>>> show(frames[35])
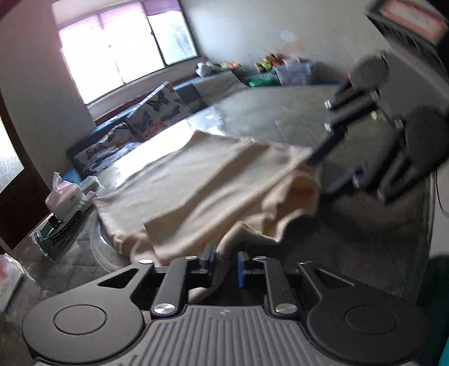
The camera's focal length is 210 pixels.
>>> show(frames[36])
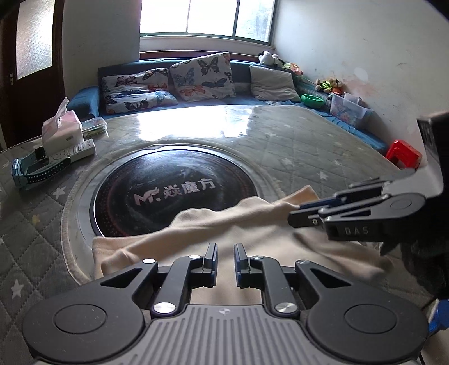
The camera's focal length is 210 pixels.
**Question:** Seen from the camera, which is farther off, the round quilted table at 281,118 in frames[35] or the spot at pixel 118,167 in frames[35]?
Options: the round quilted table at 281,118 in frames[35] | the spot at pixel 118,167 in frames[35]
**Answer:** the spot at pixel 118,167 in frames[35]

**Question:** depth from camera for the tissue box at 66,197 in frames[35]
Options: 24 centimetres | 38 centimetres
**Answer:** 38 centimetres

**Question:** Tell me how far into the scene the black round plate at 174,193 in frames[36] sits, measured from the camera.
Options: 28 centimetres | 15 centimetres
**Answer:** 28 centimetres

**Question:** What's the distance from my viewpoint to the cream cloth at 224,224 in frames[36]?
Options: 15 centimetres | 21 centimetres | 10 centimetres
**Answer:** 21 centimetres

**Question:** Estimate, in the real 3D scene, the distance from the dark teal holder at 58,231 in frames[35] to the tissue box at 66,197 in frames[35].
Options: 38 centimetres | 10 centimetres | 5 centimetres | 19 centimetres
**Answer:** 10 centimetres

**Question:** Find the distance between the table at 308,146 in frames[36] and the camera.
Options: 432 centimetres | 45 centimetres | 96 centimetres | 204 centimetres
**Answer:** 45 centimetres

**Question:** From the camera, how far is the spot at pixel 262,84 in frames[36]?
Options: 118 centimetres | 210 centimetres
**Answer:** 210 centimetres

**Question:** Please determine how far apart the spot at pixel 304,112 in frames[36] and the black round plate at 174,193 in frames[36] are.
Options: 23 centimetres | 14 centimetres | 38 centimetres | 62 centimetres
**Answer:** 62 centimetres

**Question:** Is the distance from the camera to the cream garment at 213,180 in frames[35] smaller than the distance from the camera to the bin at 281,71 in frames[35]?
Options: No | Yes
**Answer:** Yes

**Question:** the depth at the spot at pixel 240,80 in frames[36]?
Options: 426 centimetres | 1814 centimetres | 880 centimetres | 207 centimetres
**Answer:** 207 centimetres

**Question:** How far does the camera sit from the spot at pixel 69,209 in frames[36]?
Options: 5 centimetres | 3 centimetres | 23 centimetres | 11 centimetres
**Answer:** 23 centimetres

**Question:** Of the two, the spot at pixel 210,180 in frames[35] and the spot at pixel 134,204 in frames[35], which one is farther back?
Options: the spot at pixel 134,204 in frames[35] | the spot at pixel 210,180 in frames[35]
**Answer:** the spot at pixel 134,204 in frames[35]

